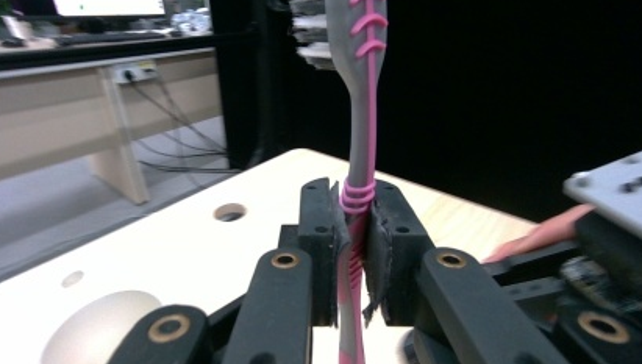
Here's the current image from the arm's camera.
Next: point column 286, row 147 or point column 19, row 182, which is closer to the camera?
Point column 286, row 147
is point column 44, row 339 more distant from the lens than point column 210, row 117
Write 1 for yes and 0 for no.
0
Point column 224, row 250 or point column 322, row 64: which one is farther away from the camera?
Point column 224, row 250
